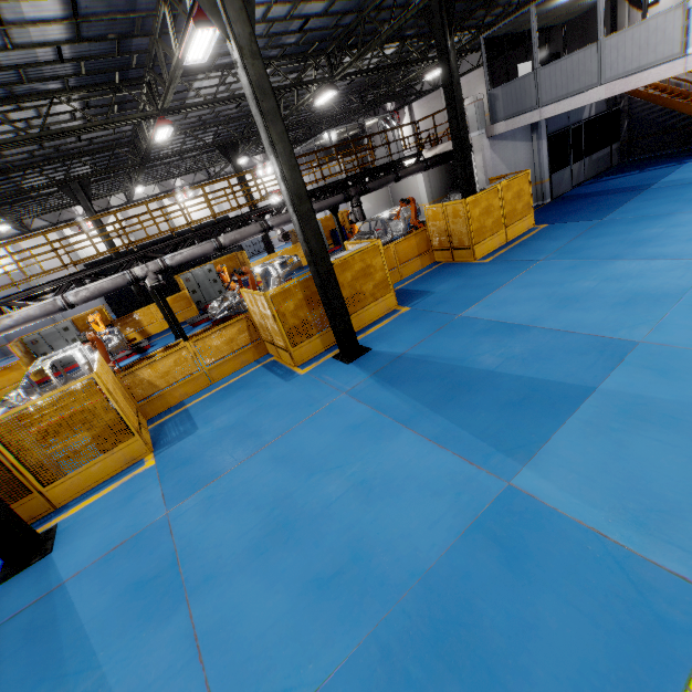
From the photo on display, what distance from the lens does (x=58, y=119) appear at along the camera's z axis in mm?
13049

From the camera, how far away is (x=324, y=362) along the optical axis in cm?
964

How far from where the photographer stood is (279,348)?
10380 mm

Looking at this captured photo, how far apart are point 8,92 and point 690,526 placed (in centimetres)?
1731

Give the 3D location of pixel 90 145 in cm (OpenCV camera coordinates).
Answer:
(-1198, -939, 1670)

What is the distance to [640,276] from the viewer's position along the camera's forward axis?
8.32m

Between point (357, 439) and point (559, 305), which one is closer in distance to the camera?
point (357, 439)

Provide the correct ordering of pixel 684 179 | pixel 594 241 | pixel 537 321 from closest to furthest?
pixel 537 321 → pixel 594 241 → pixel 684 179

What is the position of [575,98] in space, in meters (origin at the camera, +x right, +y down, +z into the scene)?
(7.78, -8.37, 11.97)

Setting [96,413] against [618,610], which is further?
[96,413]

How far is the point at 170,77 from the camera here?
10.2 metres

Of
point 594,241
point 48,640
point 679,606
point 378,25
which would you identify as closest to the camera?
point 679,606

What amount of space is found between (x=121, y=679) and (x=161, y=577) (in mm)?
1154

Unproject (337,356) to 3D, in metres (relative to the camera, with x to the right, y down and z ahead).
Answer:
(-0.22, 0.29, 9.63)

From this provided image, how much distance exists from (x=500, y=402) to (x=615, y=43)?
1233 cm

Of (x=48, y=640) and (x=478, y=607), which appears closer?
(x=478, y=607)

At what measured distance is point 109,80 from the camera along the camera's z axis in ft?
37.8

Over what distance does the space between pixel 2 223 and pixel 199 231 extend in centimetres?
1548

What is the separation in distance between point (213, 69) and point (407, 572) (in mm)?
16641

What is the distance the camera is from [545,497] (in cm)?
431

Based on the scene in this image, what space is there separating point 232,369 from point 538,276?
31.2 feet

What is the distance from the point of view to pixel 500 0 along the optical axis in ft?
54.4

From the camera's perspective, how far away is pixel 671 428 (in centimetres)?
460
